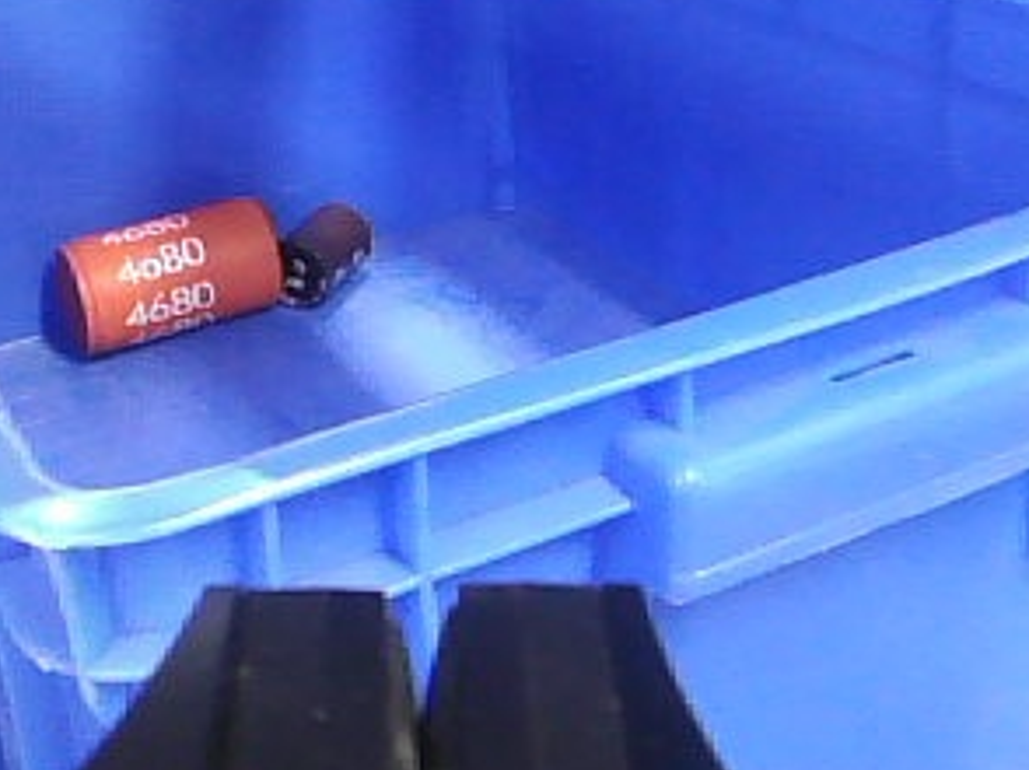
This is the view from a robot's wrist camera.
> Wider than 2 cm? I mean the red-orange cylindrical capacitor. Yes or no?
yes
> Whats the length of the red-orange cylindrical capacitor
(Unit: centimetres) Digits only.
8.6
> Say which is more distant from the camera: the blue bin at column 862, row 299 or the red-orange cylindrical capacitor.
red-orange cylindrical capacitor
